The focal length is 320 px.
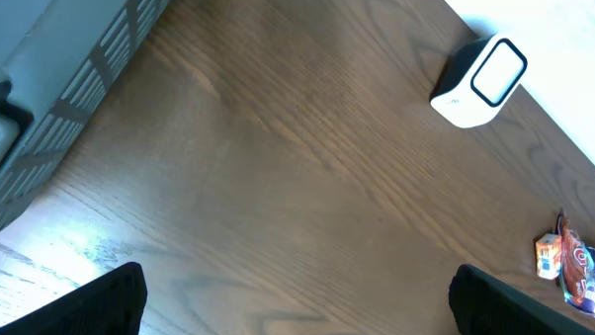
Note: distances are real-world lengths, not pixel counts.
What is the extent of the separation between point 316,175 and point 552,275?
0.54 meters

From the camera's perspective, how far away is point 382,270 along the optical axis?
1.619 feet

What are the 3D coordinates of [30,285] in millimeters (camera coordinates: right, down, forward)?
(-275, 121, 325)

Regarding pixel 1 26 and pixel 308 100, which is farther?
pixel 308 100

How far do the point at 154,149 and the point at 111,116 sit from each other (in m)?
0.06

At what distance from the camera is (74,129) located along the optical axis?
0.26m

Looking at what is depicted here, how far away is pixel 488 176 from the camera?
0.58 meters

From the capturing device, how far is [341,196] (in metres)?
0.46

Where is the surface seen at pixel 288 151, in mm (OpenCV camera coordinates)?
(-13, -21, 429)

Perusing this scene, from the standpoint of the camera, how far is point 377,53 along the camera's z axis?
480 millimetres

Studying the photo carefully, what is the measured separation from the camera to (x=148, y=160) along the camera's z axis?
36.4cm

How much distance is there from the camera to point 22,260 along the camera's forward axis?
32.2 cm

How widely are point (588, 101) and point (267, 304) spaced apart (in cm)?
65.5

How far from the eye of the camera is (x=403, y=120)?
1.648ft

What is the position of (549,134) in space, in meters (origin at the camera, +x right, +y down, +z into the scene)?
(0.510, -0.066, 0.646)

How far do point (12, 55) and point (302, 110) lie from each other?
1.073 feet

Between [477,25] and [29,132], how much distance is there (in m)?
0.63

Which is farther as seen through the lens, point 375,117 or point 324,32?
point 375,117

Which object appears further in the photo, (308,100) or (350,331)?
(350,331)

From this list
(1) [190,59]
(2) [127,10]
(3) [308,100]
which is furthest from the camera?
(3) [308,100]

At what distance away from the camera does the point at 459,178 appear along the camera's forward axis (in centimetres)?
55.2

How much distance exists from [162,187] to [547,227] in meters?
0.73

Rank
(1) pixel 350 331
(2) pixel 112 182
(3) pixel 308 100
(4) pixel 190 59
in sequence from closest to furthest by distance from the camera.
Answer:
1. (2) pixel 112 182
2. (4) pixel 190 59
3. (3) pixel 308 100
4. (1) pixel 350 331
